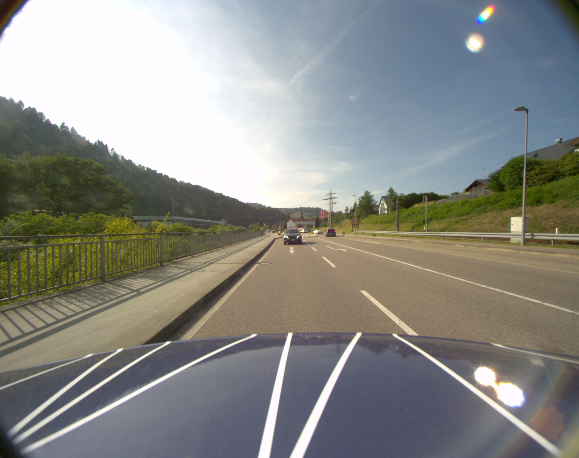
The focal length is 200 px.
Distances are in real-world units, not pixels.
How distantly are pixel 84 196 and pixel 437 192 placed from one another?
119851mm

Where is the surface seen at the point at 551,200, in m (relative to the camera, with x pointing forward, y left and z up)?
(21.68, -27.81, 3.32)

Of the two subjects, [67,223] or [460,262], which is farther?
[67,223]

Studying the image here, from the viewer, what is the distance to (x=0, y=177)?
4573 cm

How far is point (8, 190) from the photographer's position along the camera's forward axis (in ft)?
157

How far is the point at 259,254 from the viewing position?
40.6 feet

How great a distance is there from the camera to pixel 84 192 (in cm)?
6219

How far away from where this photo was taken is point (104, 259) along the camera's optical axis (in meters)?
5.29

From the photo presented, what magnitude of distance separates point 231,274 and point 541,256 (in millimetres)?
13871

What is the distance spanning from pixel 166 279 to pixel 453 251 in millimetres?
14912

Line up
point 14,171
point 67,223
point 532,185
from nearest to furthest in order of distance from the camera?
point 532,185 → point 67,223 → point 14,171

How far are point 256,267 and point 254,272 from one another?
0.90 m

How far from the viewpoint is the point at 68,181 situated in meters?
61.8

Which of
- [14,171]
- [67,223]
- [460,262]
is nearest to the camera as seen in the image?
[460,262]

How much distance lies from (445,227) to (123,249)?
41.2 metres

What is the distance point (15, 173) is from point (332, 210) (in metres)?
81.3

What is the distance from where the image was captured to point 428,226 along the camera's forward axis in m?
38.9

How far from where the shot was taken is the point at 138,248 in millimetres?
6798

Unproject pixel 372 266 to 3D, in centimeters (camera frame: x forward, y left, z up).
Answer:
(858, -347, -147)

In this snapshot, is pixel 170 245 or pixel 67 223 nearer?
pixel 170 245

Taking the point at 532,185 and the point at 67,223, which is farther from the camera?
the point at 67,223

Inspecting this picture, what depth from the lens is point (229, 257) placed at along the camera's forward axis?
10.9 meters

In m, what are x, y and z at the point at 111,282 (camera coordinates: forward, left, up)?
(5.98, 5.27, -1.49)
